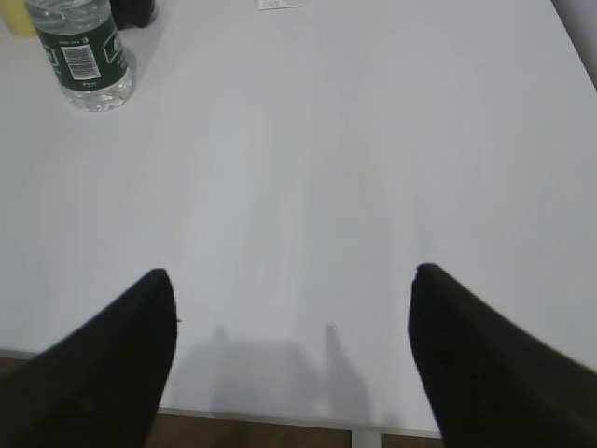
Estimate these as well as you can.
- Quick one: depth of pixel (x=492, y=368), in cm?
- 7.8 centimeters or so.
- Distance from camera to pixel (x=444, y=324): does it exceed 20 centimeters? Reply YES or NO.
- NO.
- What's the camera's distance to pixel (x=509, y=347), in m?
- I'd say 0.081 meters.
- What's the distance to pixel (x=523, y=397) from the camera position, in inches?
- 2.7 inches.
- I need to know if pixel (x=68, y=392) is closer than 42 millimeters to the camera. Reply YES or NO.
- NO.
